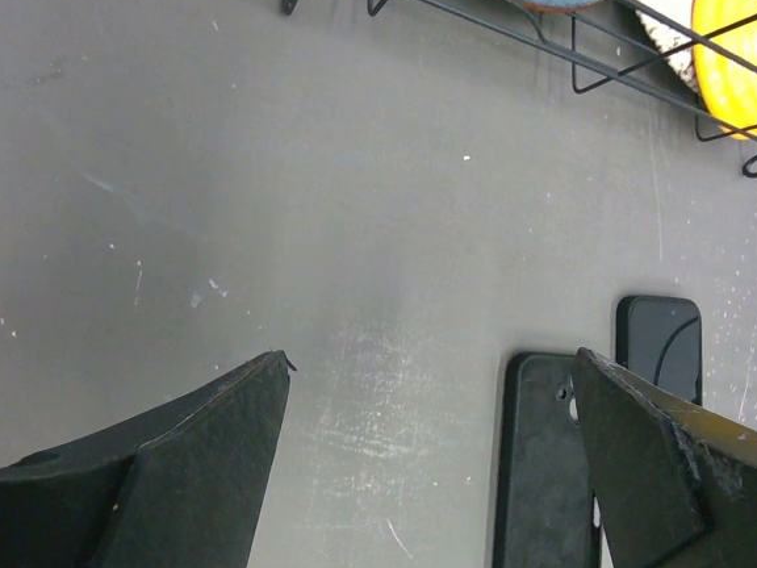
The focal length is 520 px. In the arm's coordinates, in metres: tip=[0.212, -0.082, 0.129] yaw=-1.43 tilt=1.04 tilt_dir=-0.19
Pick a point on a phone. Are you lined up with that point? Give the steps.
Phone: pixel (659, 329)
Where the gripper would land if it went straight down: (315, 354)
Offset right in the picture ≈ 0.239 m
Offset up in the picture ≈ 0.016 m
Picture right, in the arm's axes = (cos(yaw), sin(yaw)) = (cos(-1.43), sin(-1.43)) = (0.140, -0.990)
Picture up, in the arm's axes = (-sin(yaw), cos(yaw)) = (0.990, 0.140)
Move = offset right × picture right + offset up × picture up = 0.239 × (0.140, -0.990) + 0.016 × (0.990, 0.140) = (0.049, -0.234) m
Target = tip + move = (0.212, -0.082) + (0.049, -0.234) = (0.261, -0.316) m
Length of the move = √(0.049² + (-0.234)²) = 0.239 m
Lined up (within 0.02 m)? 0.239 ≥ 0.02, so no
